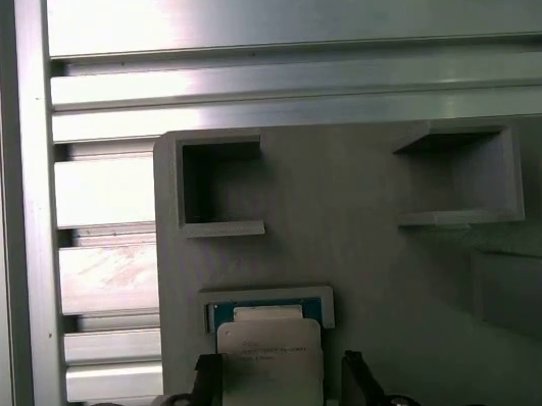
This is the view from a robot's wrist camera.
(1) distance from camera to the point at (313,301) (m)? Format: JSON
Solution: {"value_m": 0.170}
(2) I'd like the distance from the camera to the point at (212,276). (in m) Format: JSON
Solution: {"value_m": 0.179}
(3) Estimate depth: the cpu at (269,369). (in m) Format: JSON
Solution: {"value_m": 0.162}
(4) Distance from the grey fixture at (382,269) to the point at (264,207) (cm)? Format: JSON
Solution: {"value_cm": 6.0}
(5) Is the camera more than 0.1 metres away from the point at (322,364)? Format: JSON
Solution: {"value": true}
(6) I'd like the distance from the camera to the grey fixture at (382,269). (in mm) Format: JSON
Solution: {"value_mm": 184}
